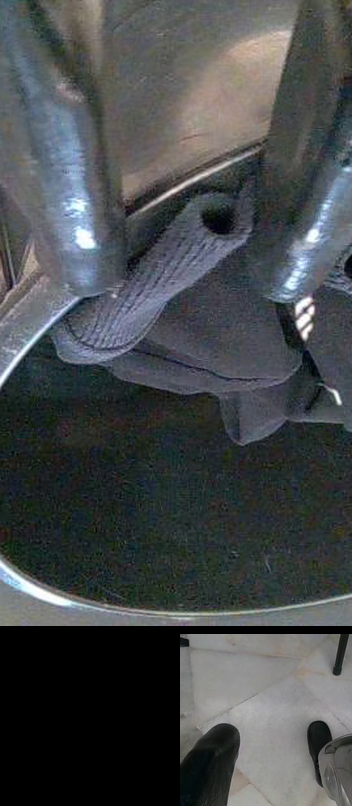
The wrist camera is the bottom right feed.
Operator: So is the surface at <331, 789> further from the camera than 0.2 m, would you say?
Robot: yes
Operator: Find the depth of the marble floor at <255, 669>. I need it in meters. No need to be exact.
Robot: Looks like 0.62 m.
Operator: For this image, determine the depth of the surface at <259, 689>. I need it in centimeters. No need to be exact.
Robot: Maybe 62 cm.
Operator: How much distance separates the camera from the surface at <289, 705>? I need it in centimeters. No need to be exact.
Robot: Around 61 cm.
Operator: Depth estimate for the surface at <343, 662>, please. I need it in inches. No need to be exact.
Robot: Approximately 23 in.
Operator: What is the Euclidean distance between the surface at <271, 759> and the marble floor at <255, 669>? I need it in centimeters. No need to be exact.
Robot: Roughly 27 cm in a straight line.
